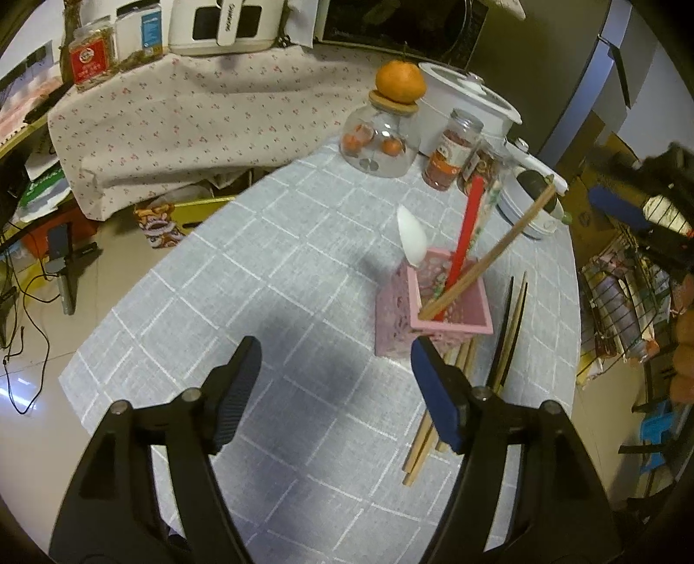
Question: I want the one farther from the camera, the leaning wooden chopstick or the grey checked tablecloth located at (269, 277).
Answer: grey checked tablecloth

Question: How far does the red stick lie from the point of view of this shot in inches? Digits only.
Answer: 7.8

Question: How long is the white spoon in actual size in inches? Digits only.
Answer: 1.7

